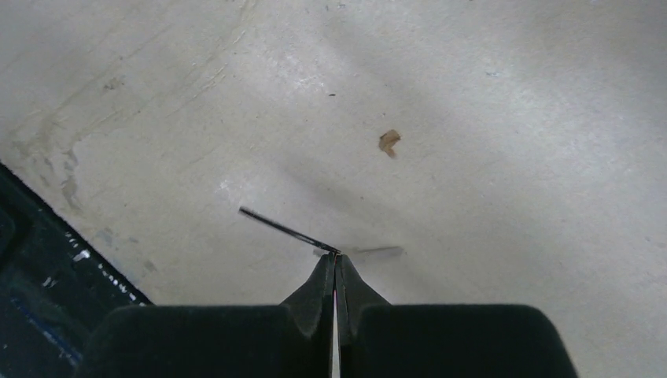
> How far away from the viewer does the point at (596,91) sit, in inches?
6.8 inches
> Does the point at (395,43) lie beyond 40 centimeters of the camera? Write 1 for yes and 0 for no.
0
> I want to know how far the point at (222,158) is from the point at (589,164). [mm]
202 millimeters
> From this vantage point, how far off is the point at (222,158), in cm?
20.4 centimeters
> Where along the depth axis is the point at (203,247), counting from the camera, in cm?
21.1 centimeters
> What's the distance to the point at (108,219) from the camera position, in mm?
219 millimeters
